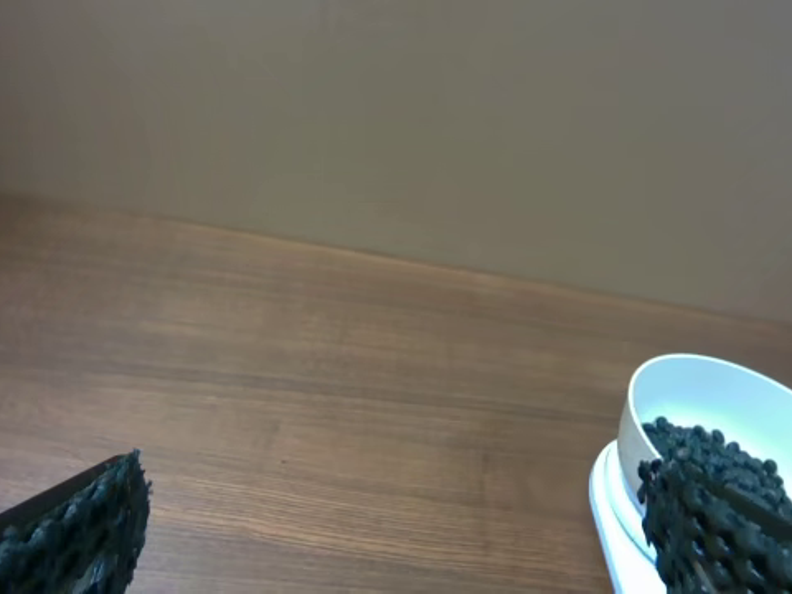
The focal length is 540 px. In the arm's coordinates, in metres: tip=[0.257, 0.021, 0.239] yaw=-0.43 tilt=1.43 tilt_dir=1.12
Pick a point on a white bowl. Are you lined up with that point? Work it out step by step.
White bowl: pixel (692, 388)
Going straight down, the gripper lands: below the image
Offset right in the image ≈ 0.252 m
Offset up in the image ≈ 0.247 m
Image right, in the arm's axes = (cos(yaw), sin(yaw)) = (cos(-0.43), sin(-0.43)) = (0.909, -0.417)
Image up, in the arm's axes = (-sin(yaw), cos(yaw)) = (0.417, 0.909)
Move = offset right × image right + offset up × image up = 0.252 × (0.909, -0.417) + 0.247 × (0.417, 0.909) = (0.332, 0.119) m
Goal = tip + move = (0.257, 0.021) + (0.332, 0.119) = (0.589, 0.140) m
Distance to move = √(0.332² + 0.119²) = 0.353 m
Lined up (within 0.02 m)? 0.353 ≥ 0.02, so no
